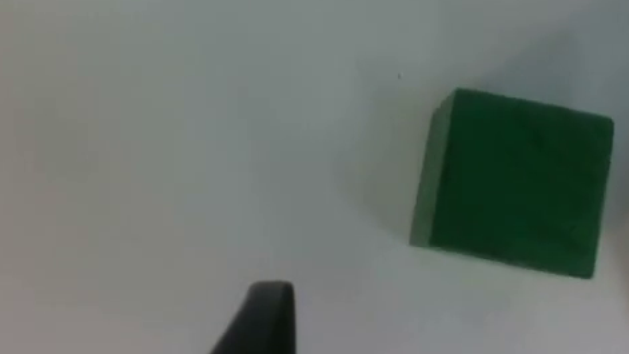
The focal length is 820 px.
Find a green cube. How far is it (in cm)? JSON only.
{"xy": [516, 170], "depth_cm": 24.0}
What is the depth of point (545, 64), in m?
0.300
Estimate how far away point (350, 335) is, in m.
0.282
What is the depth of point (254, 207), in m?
0.291
